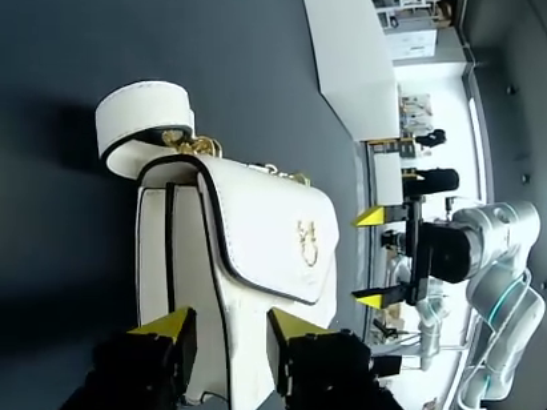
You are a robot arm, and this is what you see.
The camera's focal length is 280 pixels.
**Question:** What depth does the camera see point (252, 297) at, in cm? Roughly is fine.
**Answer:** 13 cm.

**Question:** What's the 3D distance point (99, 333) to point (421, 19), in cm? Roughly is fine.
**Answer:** 464 cm.

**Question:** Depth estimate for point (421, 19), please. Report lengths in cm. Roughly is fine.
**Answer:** 303 cm.

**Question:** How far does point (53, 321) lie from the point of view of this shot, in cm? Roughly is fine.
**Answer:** 9 cm.

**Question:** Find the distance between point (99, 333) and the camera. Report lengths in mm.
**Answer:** 110 mm.

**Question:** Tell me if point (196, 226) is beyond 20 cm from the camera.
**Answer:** No.

